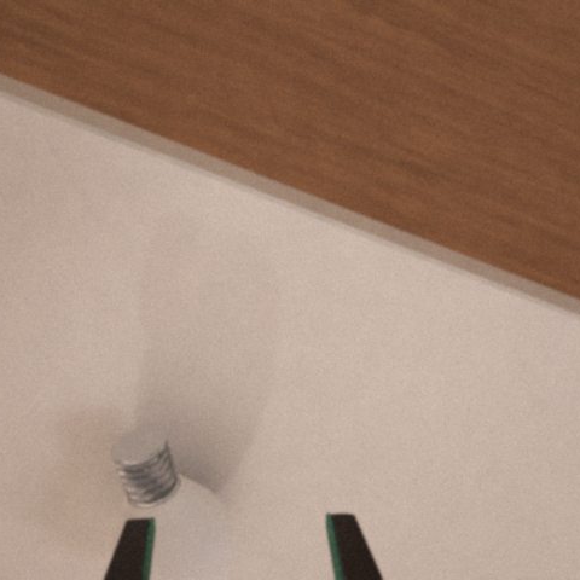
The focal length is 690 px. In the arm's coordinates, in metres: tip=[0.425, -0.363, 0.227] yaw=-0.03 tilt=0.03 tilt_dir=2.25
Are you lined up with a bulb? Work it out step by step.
Bulb: pixel (175, 509)
Going straight down, the gripper lands at: (242, 255)
Error right in the image ≈ -0.032 m
Error up in the image ≈ -0.105 m
Image right, in the arm's axes = (cos(yaw), sin(yaw)) = (cos(-0.03), sin(-0.03)) = (1.000, -0.030)
Image up, in the arm's axes = (-sin(yaw), cos(yaw)) = (0.030, 1.000)
Move = error right × image right + error up × image up = -0.032 × (1.000, -0.030) + (-0.105) × (0.030, 1.000) = (-0.035, -0.104) m
Goal = tip + move = (0.425, -0.363) + (-0.035, -0.104) = (0.390, -0.467) m
Length of the move = √((-0.035)² + (-0.104)²) = 0.110 m
Lined up (within 0.02 m)? 0.110 ≥ 0.02, so no
